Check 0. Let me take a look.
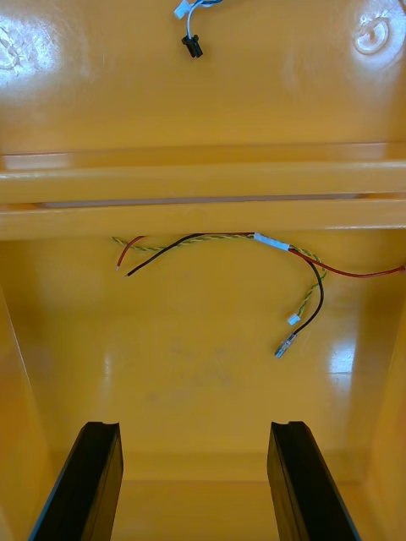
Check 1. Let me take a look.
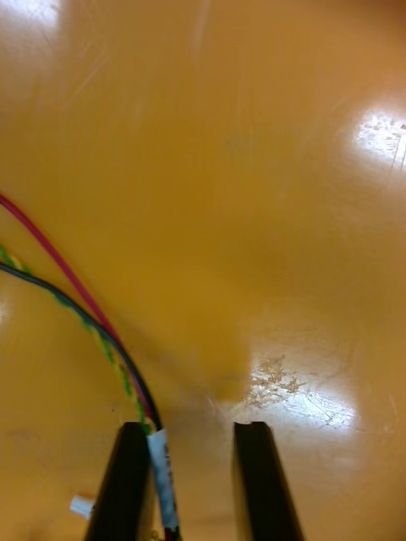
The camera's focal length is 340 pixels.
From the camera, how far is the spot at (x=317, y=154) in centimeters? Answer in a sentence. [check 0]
It's 18.7 centimetres away.
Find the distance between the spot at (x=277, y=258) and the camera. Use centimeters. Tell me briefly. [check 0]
Close to 23.4 centimetres.
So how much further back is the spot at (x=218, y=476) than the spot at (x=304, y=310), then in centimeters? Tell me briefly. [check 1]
2.8 centimetres.
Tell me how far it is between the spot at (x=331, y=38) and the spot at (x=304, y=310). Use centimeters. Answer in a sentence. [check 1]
The distance is about 7.0 centimetres.
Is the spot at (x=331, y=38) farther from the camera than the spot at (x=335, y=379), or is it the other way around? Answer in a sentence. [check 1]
The spot at (x=335, y=379), it's more distant.
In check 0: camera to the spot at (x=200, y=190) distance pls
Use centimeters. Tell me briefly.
Maybe 15.5 centimetres.
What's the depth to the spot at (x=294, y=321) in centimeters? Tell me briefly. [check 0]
Approximately 25.1 centimetres.
